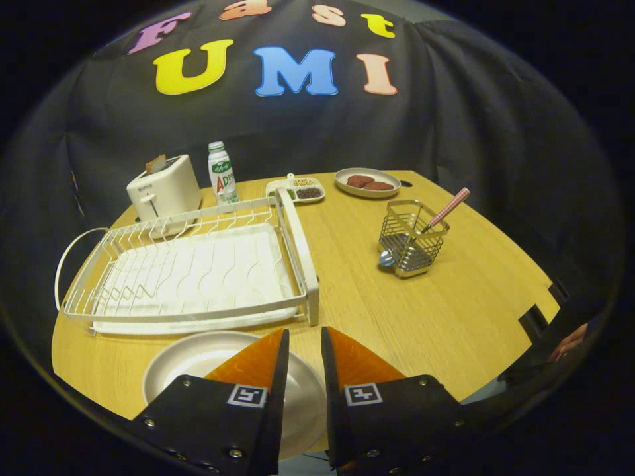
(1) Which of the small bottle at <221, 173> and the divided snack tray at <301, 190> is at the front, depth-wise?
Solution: The small bottle
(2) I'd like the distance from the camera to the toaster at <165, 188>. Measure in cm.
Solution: 34.4 cm
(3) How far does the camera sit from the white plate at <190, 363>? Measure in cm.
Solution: 17.6 cm
